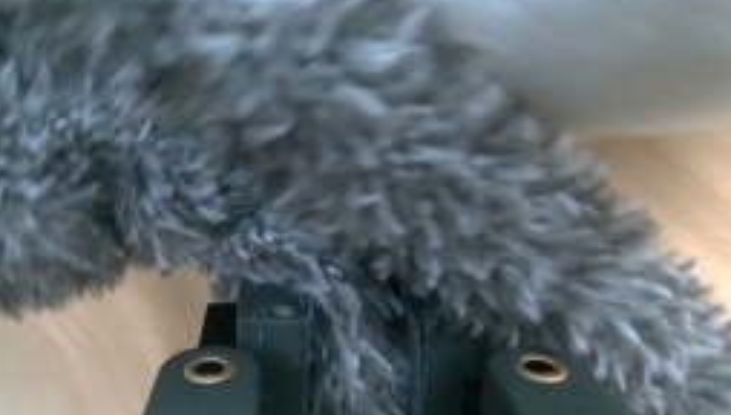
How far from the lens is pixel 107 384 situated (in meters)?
0.149

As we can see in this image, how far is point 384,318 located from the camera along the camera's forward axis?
8.3 cm

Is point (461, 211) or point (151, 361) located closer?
point (461, 211)

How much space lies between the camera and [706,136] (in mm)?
199

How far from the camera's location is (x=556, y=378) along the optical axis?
0.072m

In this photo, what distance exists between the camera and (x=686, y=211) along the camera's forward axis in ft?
0.602

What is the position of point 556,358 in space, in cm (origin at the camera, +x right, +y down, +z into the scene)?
(2.2, 1.8, 7.6)

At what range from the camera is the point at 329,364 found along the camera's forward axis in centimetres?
8.0

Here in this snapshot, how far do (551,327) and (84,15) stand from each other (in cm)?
7.3

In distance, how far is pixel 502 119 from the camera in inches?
3.31

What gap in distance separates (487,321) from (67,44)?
2.55 inches

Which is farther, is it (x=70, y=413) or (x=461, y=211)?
(x=70, y=413)

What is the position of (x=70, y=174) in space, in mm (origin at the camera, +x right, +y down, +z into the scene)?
(-41, -5, 82)

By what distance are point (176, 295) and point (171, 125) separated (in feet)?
0.306

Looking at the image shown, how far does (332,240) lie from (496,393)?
1.09 inches

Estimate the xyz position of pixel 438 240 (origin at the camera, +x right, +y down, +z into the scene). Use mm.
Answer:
(9, 4, 82)

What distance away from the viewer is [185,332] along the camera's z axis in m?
0.157

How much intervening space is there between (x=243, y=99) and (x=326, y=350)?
34 millimetres

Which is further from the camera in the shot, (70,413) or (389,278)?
(70,413)

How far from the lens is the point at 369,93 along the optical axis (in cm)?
7.9

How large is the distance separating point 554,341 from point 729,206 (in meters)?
0.126
